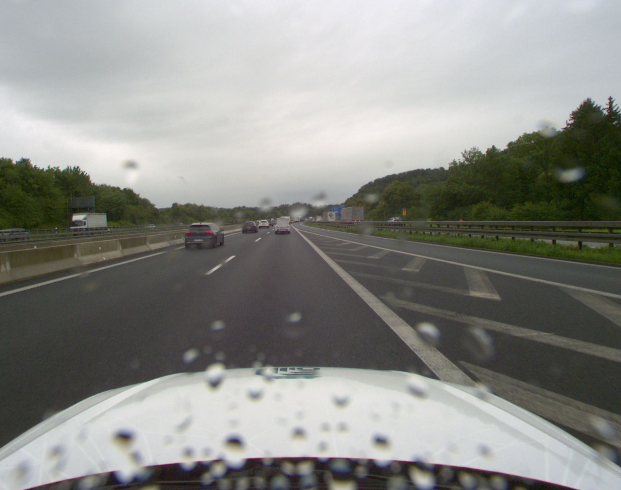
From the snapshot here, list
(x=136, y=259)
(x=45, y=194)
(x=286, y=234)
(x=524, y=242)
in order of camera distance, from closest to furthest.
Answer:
(x=136, y=259) → (x=524, y=242) → (x=286, y=234) → (x=45, y=194)

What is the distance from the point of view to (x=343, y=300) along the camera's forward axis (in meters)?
7.46

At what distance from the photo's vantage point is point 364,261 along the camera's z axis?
1456cm

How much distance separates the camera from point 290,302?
742 centimetres

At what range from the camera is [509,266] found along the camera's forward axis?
1272cm

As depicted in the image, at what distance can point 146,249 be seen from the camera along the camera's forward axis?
1959cm

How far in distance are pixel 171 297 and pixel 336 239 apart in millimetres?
23596

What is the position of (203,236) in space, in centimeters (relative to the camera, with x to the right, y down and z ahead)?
(-586, -51, 2096)

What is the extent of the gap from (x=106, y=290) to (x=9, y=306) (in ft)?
6.14

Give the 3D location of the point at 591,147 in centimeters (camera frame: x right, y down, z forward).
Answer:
(4214, -1476, 6237)

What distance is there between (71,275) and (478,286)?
10.7 meters

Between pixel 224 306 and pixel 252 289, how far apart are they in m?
1.74

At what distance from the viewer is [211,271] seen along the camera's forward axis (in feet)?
38.9

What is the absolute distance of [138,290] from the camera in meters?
8.72

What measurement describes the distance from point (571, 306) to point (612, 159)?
66.6m

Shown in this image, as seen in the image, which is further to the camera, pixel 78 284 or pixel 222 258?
pixel 222 258

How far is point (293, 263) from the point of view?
14268 mm

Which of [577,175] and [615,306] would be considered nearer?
[615,306]

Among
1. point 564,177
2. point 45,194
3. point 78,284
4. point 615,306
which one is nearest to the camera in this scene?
point 615,306

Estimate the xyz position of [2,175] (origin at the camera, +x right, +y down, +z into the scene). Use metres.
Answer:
(-54.09, -11.89, 64.48)

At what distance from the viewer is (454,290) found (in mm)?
8566

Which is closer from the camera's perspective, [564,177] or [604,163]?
[604,163]

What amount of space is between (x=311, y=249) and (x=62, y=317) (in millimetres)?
14852
